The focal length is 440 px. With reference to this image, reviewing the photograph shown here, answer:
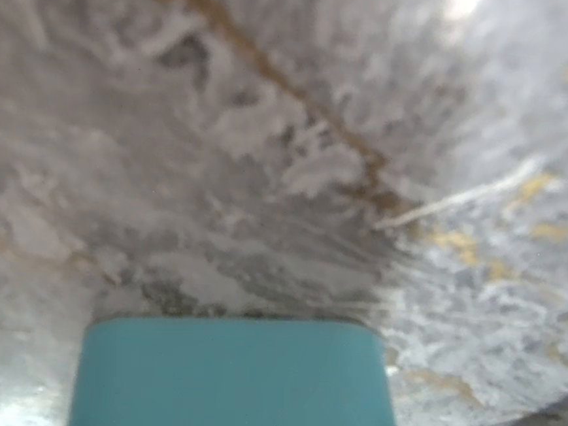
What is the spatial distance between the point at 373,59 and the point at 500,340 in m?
0.057

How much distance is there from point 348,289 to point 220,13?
0.134ft

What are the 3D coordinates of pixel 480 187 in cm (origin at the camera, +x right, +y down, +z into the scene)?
(2.0, -0.3, 4.9)

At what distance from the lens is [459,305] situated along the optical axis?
6.7 cm

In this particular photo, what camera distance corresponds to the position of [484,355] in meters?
0.080

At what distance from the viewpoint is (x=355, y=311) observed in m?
0.067

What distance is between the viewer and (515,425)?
4.25 inches

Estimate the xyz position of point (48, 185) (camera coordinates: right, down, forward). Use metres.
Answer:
(-0.025, -0.003, 0.044)

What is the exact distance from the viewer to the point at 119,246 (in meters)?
0.053

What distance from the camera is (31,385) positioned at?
0.277 ft

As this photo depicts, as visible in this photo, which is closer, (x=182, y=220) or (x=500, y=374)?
(x=182, y=220)

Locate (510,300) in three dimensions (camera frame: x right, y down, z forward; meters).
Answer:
(0.031, 0.011, 0.067)

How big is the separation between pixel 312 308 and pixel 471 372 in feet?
0.123

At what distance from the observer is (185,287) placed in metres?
0.061

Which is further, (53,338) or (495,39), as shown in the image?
(53,338)

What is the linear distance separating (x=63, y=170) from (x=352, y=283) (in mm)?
39

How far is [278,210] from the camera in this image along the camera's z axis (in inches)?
1.96

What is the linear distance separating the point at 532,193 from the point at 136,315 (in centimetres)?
5.4

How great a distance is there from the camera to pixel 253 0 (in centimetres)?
3.2

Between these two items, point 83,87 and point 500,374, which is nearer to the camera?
point 83,87
